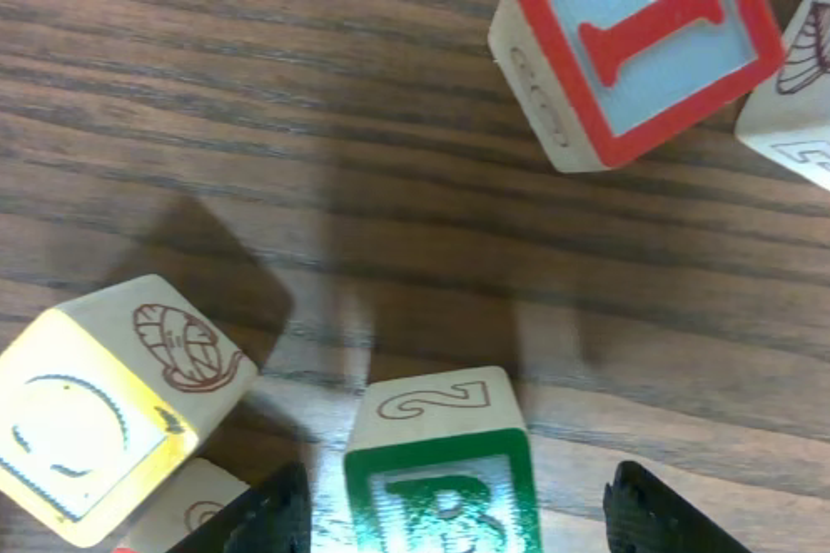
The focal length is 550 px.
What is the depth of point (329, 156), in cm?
10.4
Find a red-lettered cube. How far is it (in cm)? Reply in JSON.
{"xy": [623, 67], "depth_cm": 7.4}
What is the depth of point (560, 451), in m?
0.120
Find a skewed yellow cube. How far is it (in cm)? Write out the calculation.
Pixel: (114, 383)
Edges: (23, 331), (170, 472)
Size in the image = √((170 − 23)² + (472 − 331)²) = 204 px
Actual size ≈ 3.0 cm
Depth = focal length × actual size / size in the image = 550 × 3.0 / 204 = 8.1 cm
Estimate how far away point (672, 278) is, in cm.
11.2
